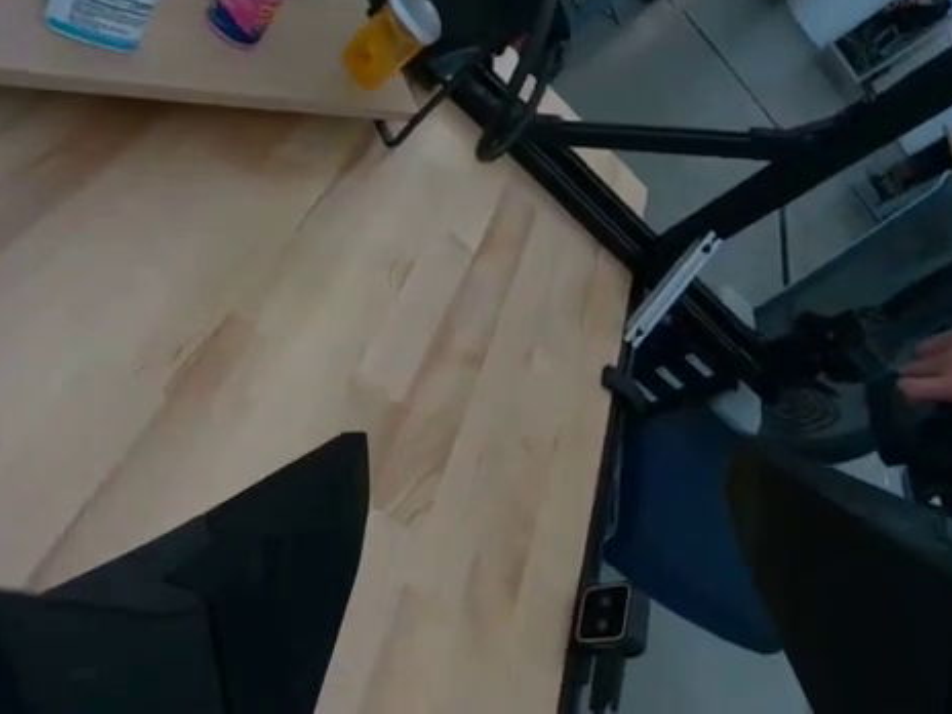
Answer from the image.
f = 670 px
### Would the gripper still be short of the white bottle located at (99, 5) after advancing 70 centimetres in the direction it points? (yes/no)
no

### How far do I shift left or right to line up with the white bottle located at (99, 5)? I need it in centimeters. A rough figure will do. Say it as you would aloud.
twenty-three centimetres to the left

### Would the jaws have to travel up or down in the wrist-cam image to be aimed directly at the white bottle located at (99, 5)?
up

